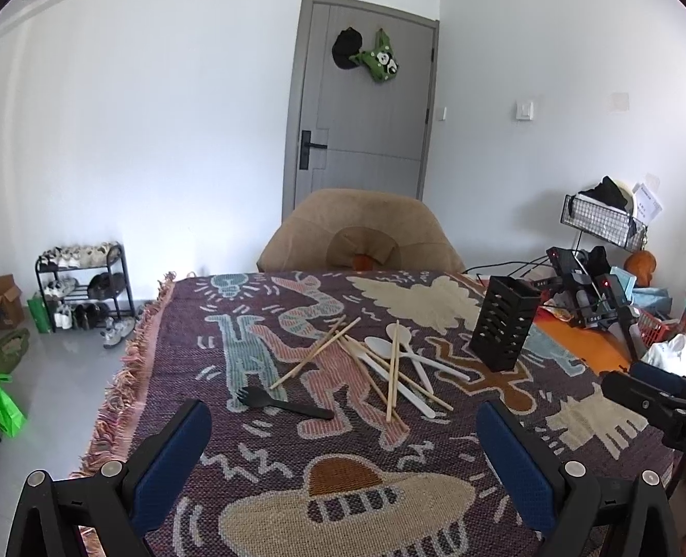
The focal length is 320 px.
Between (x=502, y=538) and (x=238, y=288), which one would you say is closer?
(x=502, y=538)

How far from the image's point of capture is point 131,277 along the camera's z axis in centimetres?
171.3

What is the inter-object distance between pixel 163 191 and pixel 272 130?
2.367 ft

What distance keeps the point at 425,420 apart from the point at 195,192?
69.08 inches

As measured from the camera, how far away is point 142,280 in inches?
68.77

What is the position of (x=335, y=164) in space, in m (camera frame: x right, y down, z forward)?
(-0.043, -0.677, 1.797)

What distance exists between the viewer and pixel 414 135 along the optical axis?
1.834 m

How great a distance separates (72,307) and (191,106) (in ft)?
4.725

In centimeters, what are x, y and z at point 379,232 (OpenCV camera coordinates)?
(10.7, -13.6, 92.1)

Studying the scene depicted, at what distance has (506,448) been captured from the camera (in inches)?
3.19

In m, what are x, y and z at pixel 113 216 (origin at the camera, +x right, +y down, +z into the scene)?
(-1.386, -0.410, 1.539)

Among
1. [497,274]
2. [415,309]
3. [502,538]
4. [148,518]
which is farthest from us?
[497,274]

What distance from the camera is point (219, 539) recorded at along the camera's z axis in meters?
0.171

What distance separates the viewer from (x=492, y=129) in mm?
1280

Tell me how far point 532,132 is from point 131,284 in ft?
7.664

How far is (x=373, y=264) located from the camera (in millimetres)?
925

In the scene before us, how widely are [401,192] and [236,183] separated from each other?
3.344ft

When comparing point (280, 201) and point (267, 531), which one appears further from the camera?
point (280, 201)

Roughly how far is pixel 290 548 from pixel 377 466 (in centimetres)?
11.6

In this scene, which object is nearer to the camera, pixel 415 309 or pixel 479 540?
pixel 479 540

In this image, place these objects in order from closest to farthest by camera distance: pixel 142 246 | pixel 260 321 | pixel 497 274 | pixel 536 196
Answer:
pixel 260 321 → pixel 536 196 → pixel 497 274 → pixel 142 246

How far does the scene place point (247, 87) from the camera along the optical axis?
149.0 cm

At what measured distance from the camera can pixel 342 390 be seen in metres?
0.357
